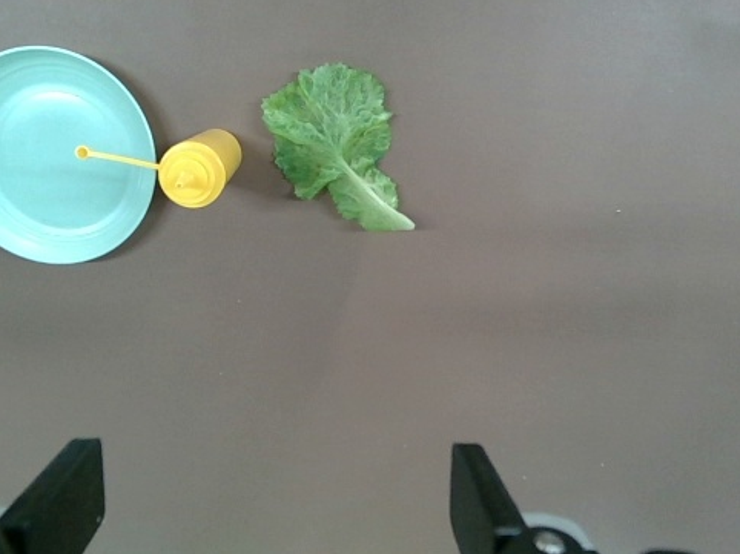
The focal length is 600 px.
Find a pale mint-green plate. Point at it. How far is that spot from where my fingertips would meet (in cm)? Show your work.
Where the fingertips would meet: pixel (282, 456), depth ≈ 16.4 cm
Pale mint-green plate: pixel (46, 154), depth ≈ 55.9 cm
Ahead = object depth − fingertip depth = 55.9 − 16.4 = 39.5 cm
Right of the fingertips ≈ -24.9 cm
Down from the fingertips ≈ -14.1 cm
Total distance = √(ahead² + right² + down²) = √(39.5² + (-24.9)² + (-14.1)²) = 48.8 cm
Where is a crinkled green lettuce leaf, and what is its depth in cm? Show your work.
Position in the image: (333, 141)
Opposite edges: (317, 66), (347, 219)
Size in the image = √((347 − 317)² + (219 − 66)²) = 156 px
True size ≈ 14.2 cm
Distance from the camera = focal length × true size / size in the image = 600 × 14.2 / 156 = 54.6 cm
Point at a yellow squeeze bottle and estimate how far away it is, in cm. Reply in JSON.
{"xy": [197, 166], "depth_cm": 41.4}
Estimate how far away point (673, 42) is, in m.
0.533
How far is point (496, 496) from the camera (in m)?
0.121
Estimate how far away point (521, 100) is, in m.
0.548
